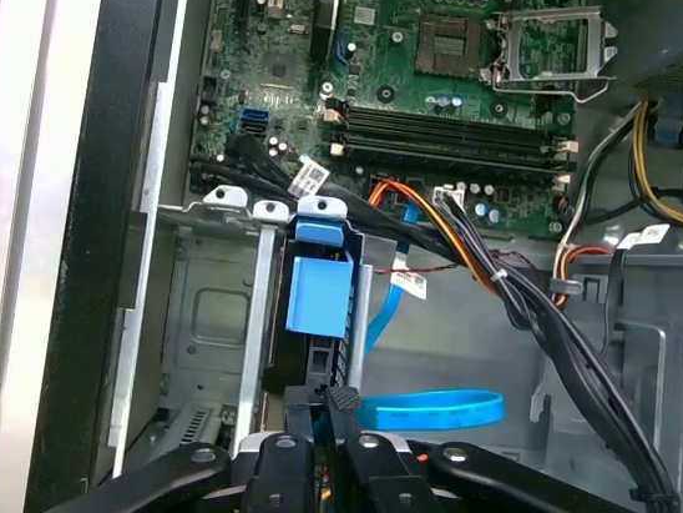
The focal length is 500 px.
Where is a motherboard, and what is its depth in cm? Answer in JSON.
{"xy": [357, 45], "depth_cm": 32.4}
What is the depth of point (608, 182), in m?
0.33
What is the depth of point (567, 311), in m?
0.29
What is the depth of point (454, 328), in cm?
33.0
